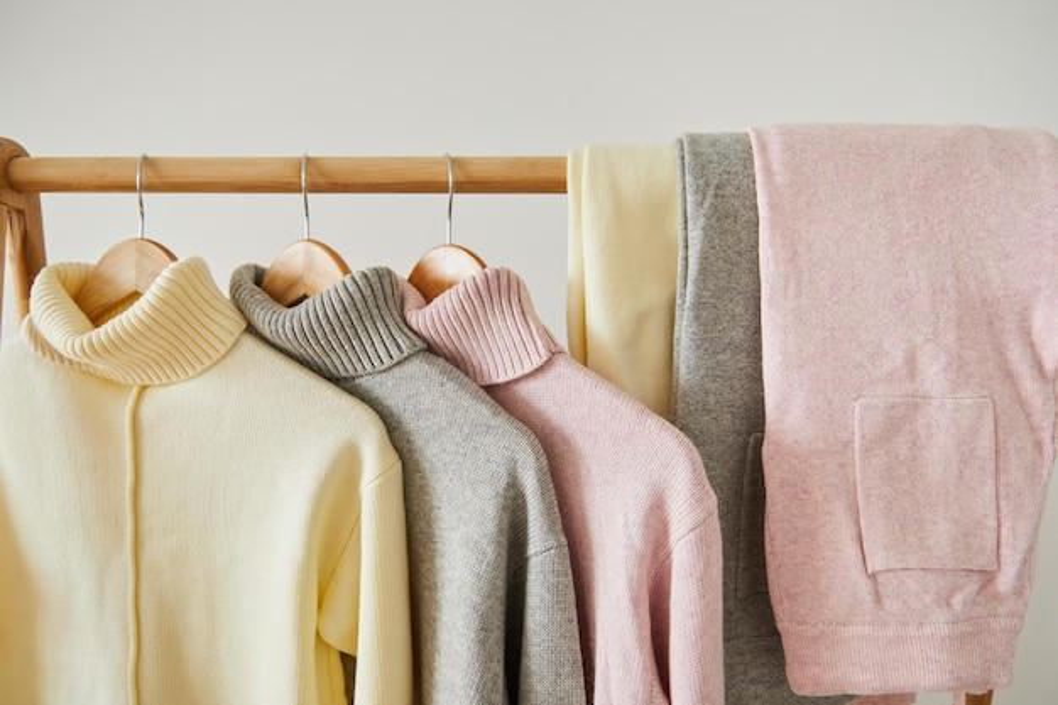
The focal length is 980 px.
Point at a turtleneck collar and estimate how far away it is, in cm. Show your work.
Location: (136, 330)
Edge pixels: (22, 323), (244, 327)
Span in pixels = sqrt((244 - 22)^2 + (327 - 323)^2) = 222 px
Real span: about 20.6 cm
Distance = focal length * real span / span in pixels = 980 * 20.6 / 222 = 90.9 cm
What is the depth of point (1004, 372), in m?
0.896
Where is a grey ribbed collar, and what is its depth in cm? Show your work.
Location: (332, 323)
Edge pixels: (235, 305), (421, 338)
Span in pixels = sqrt((421 - 235)^2 + (338 - 305)^2) = 189 px
Real span: about 17.6 cm
Distance = focal length * real span / span in pixels = 980 * 17.6 / 189 = 91.3 cm
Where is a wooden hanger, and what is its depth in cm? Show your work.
Location: (124, 267)
Edge pixels: (93, 323), (146, 156)
Span in pixels = sqrt((146 - 93)^2 + (323 - 156)^2) = 175 px
Real span: about 17.5 cm
Distance = focal length * real span / span in pixels = 980 * 17.5 / 175 = 98.0 cm
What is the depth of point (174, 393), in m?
0.945
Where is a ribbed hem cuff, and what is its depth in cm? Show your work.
Location: (901, 656)
Edge pixels: (786, 660), (1013, 653)
Span in pixels = sqrt((1013 - 786)^2 + (660 - 653)^2) = 227 px
Real span: about 20.5 cm
Distance = focal length * real span / span in pixels = 980 * 20.5 / 227 = 88.5 cm
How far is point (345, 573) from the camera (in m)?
0.930
